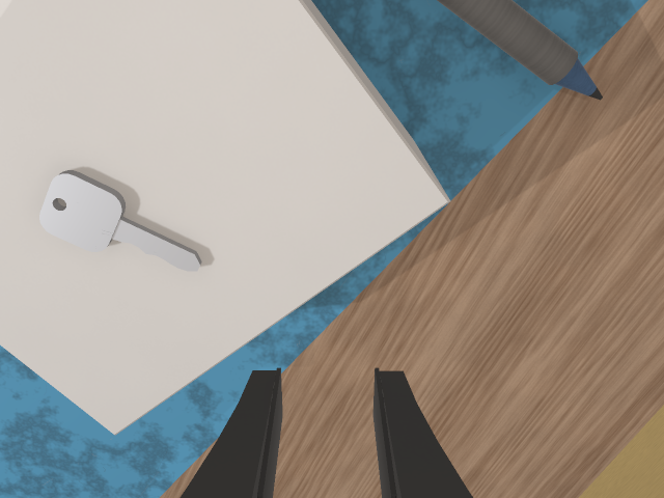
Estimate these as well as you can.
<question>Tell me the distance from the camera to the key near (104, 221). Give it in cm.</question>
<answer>The key near (104, 221) has a depth from the camera of 16.4 centimeters.</answer>
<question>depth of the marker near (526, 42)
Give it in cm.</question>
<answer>Seen from the camera, the marker near (526, 42) lies at a depth of 20.5 centimeters.</answer>
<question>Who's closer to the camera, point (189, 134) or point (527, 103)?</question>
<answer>The nearer to the camera, of point (189, 134) and point (527, 103), is point (189, 134).</answer>
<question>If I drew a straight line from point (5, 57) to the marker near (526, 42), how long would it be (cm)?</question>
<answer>Point (5, 57) and the marker near (526, 42) are 17.2 centimeters apart.</answer>
